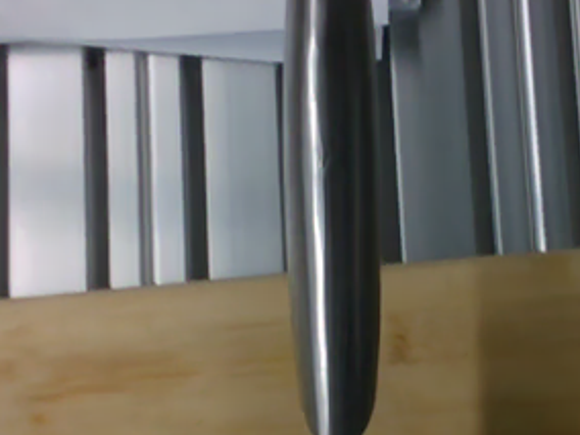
i need the depth for the rounded steel handle at 327,197
Give it in inches.
=> 6.0
Find the board. Give the pixel, then the depth in inches.
=> 68,409, 13.8 inches
